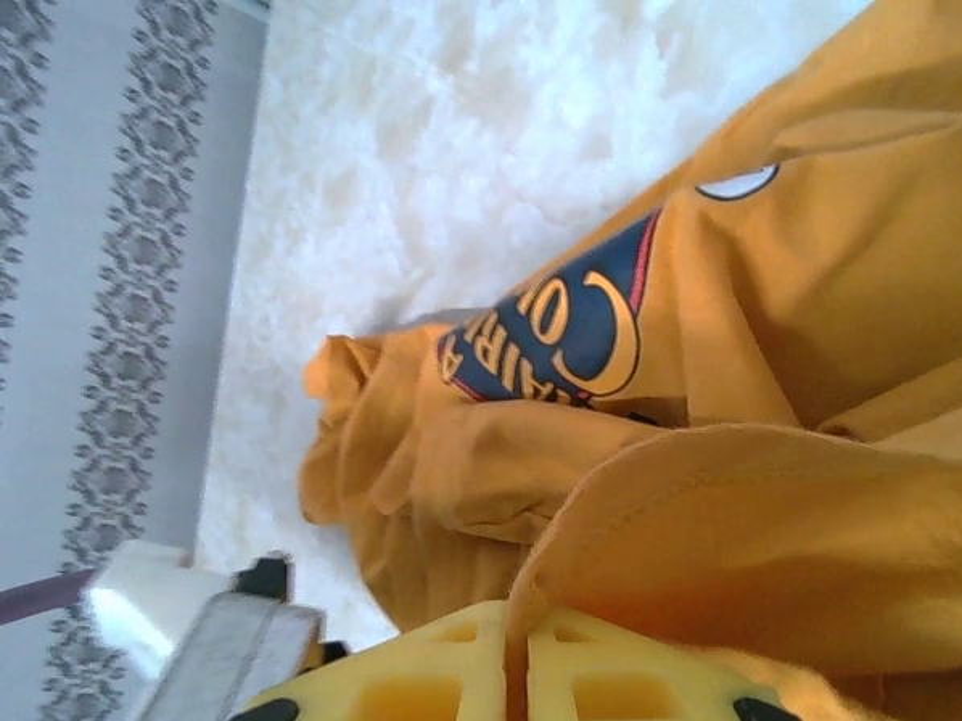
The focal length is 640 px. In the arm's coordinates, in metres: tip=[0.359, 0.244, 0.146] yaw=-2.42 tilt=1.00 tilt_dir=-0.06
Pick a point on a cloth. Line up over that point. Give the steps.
Cloth: at (702, 382)
Spot straight below the gripper: (679, 602)
Offset right in the image ≈ -0.010 m (measured parallel to the ground, though from here the point appears right of the landing spot)
Offset up in the image ≈ 0.048 m
Image right, in the arm's axes = (cos(yaw), sin(yaw)) = (cos(-2.42), sin(-2.42)) = (-0.751, -0.661)
Image up, in the arm's axes = (-sin(yaw), cos(yaw)) = (0.661, -0.751)
Move = offset right × image right + offset up × image up = -0.010 × (-0.751, -0.661) + 0.048 × (0.661, -0.751) = (0.039, -0.029) m
New position = tip + move = (0.359, 0.244) + (0.039, -0.029) = (0.398, 0.215) m
Length of the move = √(0.039² + (-0.029)²) = 0.049 m
Lined up before the move (within 0.02 m)? 0.049 ≥ 0.02, so no
